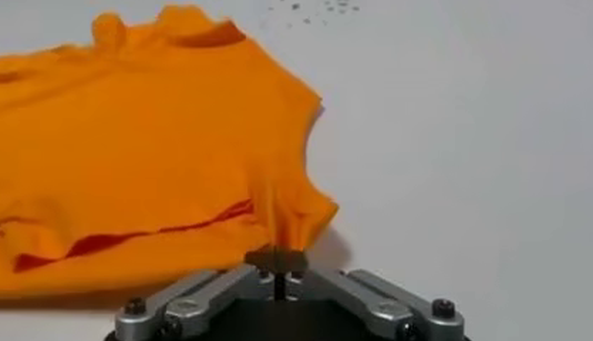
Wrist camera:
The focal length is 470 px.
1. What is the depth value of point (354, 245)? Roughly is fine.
28 centimetres
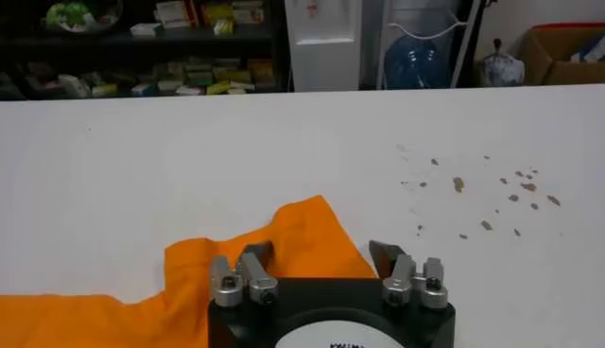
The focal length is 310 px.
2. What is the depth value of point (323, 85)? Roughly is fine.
139 centimetres
